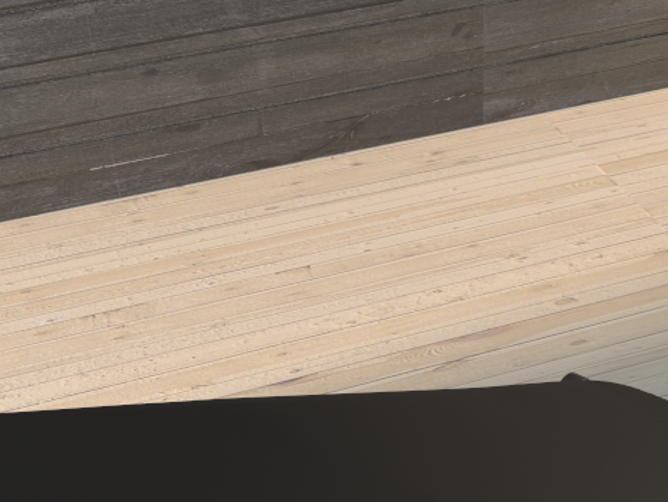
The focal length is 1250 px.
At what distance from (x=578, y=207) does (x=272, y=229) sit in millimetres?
540

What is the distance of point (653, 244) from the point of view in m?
2.08

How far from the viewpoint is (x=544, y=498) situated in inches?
38.9

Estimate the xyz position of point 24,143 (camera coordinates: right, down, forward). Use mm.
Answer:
(-536, -186, 2213)

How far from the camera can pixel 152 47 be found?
7.21ft

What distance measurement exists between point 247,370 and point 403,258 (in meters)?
0.37

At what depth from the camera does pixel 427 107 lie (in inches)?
95.5

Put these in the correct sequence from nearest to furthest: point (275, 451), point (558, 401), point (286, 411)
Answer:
point (275, 451) < point (286, 411) < point (558, 401)

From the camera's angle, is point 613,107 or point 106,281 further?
point 613,107

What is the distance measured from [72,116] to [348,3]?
528 millimetres

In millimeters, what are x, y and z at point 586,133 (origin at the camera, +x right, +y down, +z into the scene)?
(495, -230, 2431)

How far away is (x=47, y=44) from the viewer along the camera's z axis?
2139 millimetres

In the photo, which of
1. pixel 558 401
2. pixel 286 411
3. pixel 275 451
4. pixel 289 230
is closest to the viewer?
pixel 275 451

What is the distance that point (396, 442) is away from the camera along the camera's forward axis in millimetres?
1021

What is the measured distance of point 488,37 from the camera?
7.84 feet

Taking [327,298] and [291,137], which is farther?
[291,137]

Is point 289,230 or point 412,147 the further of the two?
point 412,147

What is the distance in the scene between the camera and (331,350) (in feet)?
6.19

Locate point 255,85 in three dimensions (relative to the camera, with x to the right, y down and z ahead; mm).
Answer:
(-141, -300, 2292)

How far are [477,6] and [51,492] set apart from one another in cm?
179

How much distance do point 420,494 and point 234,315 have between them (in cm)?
110

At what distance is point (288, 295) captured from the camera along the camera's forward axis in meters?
2.02

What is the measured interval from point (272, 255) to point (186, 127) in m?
0.33
